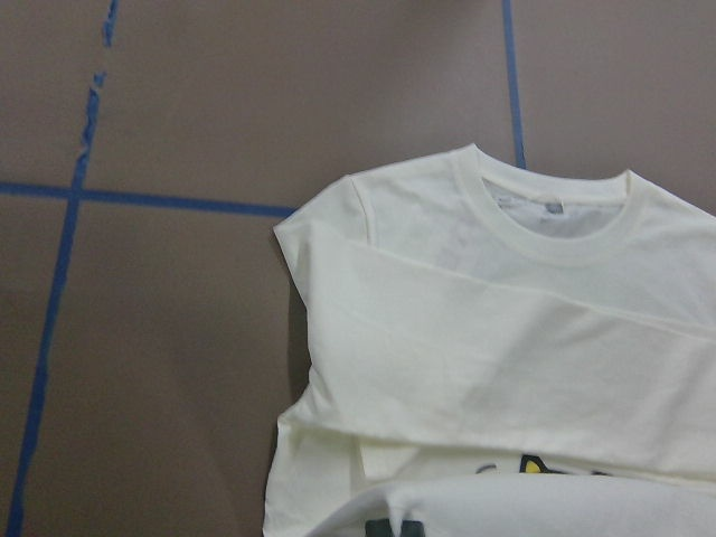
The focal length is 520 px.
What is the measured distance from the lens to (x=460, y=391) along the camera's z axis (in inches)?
17.11

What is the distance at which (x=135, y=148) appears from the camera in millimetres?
454

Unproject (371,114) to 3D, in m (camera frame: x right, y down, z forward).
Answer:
(0.013, -0.151, 0.501)

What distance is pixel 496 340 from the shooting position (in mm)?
452

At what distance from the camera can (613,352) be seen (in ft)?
1.54

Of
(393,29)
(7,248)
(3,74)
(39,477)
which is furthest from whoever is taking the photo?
(393,29)

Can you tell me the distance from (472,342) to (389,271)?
0.309 feet

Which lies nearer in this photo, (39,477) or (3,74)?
(39,477)

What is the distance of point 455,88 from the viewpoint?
525mm

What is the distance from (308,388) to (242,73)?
29.9 cm

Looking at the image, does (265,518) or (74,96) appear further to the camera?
(74,96)

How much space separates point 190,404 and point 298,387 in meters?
0.08

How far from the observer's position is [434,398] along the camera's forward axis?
1.410 ft

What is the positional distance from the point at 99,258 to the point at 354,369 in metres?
0.23

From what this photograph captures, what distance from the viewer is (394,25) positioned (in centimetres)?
53.5

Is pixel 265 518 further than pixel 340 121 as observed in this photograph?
No

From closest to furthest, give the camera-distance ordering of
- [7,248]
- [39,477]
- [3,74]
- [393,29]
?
[39,477] → [7,248] → [3,74] → [393,29]

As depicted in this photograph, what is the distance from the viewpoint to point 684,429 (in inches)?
18.01

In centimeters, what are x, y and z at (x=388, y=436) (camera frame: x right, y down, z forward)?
(2.4, 13.2, 41.7)

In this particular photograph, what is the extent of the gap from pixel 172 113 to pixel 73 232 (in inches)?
5.35

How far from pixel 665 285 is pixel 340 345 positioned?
1.046 ft

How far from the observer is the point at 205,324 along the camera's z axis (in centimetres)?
42.0

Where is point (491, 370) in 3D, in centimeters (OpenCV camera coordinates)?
(11.3, 8.5, 44.3)
